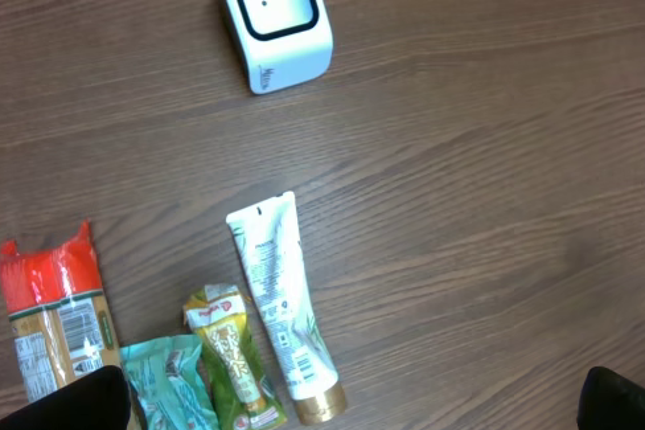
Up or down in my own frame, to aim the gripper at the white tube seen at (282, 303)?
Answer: You'd move down.
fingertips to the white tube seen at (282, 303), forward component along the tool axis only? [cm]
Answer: Roughly 25.0 centimetres.
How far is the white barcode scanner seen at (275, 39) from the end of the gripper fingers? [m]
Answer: About 0.380 metres straight-line.
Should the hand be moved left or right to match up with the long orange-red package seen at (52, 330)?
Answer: Pretty sure it's left.
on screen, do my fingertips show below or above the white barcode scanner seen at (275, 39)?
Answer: In the shot, the fingertips are below the white barcode scanner seen at (275, 39).
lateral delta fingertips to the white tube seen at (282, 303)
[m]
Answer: Approximately 0.058 metres left.
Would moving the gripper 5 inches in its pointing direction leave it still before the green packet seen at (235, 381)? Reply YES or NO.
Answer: YES
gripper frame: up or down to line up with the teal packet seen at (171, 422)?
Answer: Go down.
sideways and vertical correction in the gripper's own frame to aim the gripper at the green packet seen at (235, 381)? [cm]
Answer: It's 9.4 centimetres left and 19.6 centimetres down.
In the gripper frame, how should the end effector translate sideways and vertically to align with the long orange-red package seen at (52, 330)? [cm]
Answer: Move 23.9 centimetres left and 14.6 centimetres down.
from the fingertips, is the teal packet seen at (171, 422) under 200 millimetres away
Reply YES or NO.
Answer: NO
